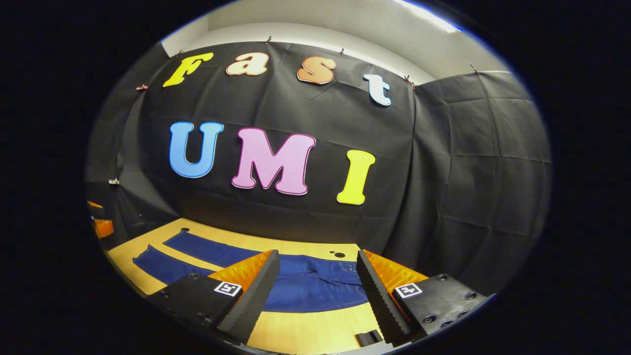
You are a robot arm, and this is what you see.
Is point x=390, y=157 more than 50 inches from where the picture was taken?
no
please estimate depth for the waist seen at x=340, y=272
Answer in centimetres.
52.4 centimetres
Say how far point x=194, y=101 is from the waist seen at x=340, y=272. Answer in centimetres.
116.0 centimetres
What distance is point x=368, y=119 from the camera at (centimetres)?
75.1 centimetres
